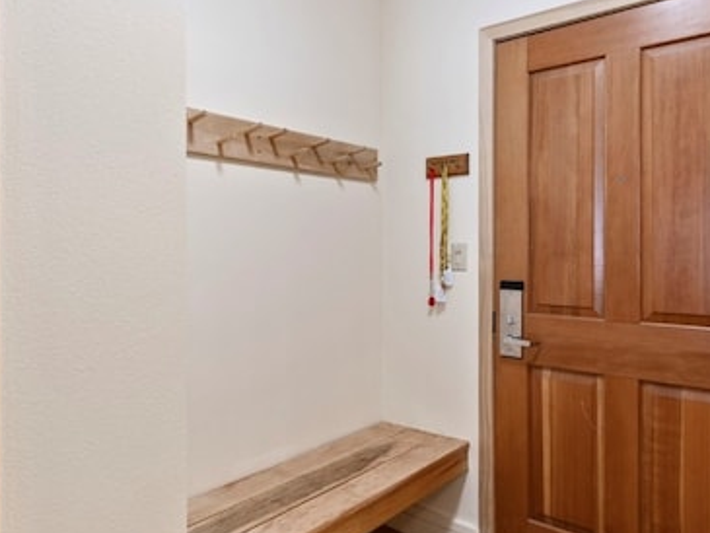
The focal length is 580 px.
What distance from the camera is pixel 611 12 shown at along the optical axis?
6.51ft

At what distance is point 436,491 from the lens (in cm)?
238

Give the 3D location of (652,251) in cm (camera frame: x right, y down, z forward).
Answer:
(98, -5, 192)

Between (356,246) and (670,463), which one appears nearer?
(670,463)

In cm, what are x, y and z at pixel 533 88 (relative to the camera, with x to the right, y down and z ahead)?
(67, -67, 217)

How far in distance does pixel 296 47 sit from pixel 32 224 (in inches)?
62.2

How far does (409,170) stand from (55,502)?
1.94m

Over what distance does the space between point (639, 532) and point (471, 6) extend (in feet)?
6.64

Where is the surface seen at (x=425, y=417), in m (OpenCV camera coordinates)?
(0.30, 0.65, 2.51)

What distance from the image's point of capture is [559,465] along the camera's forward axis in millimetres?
2146

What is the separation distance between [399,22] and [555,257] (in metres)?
1.25

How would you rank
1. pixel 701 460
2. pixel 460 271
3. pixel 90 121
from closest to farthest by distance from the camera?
pixel 90 121 < pixel 701 460 < pixel 460 271

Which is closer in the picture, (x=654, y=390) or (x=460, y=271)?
(x=654, y=390)

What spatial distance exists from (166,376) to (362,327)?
5.05 ft

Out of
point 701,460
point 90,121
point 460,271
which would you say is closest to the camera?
point 90,121

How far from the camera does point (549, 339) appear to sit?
215 cm

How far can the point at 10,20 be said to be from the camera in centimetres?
85

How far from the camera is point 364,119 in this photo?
100.0 inches

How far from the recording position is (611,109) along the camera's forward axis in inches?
78.1

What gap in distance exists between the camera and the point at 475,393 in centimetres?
236

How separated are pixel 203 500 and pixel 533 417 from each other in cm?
122

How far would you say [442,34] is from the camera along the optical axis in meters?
2.41

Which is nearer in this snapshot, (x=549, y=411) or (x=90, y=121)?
(x=90, y=121)
